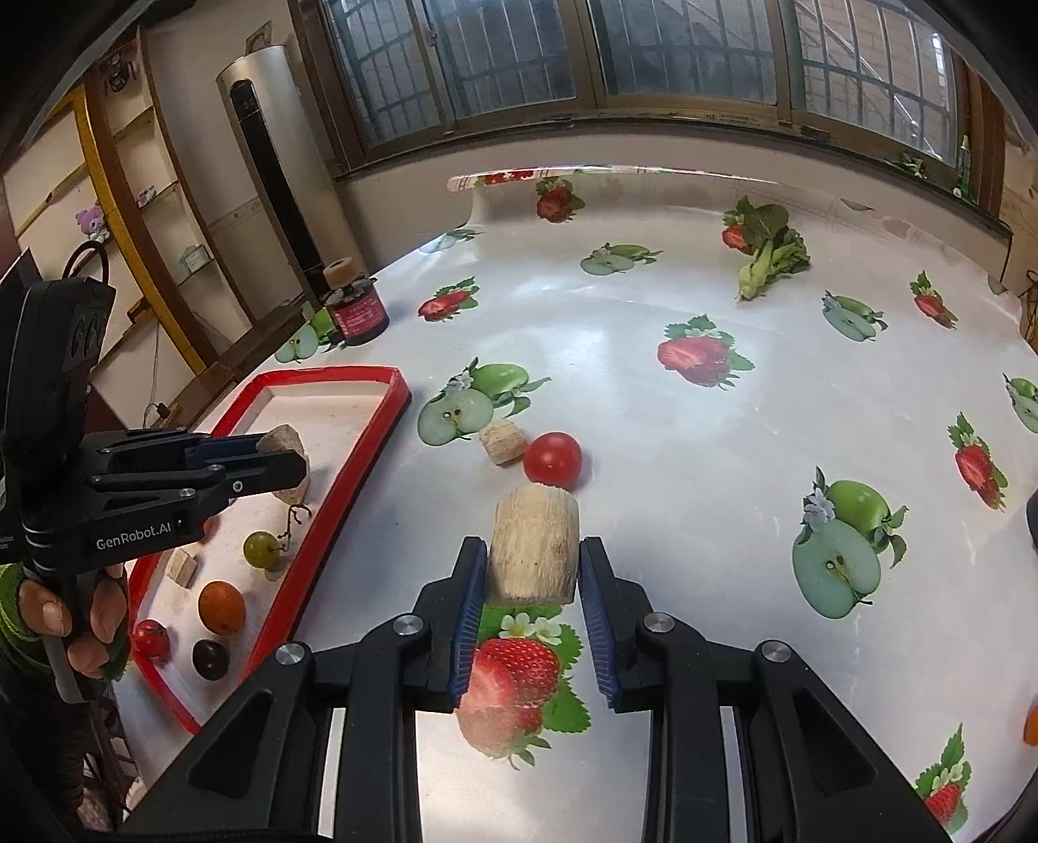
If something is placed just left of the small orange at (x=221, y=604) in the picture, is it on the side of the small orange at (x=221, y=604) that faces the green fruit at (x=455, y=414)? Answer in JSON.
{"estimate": "no"}
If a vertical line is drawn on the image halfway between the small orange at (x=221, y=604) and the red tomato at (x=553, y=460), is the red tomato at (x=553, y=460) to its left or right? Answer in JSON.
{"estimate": "right"}
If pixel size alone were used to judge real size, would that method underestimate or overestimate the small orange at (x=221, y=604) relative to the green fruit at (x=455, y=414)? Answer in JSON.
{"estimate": "overestimate"}
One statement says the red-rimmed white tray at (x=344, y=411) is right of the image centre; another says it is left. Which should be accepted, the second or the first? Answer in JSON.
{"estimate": "the second"}
